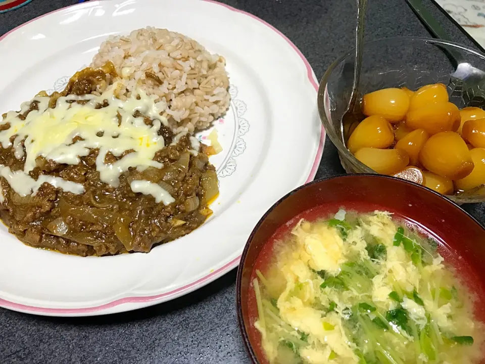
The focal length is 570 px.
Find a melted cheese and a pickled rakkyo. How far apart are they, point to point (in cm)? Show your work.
Melted cheese: at (152, 191), depth ~ 38.5 cm
Pickled rakkyo: at (383, 160), depth ~ 34.1 cm
Gap across the image ~ 14.7 cm
Depth gap = 38.5 - 34.1 = 4.4 cm
Distance = sqrt(gap across the image**2 + depth gap**2) = sqrt(14.7**2 + 4.4**2) = 15.3 cm
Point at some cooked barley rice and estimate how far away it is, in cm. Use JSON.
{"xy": [171, 74], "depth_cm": 45.4}
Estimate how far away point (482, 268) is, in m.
0.285
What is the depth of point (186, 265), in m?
0.354
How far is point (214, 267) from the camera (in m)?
0.344
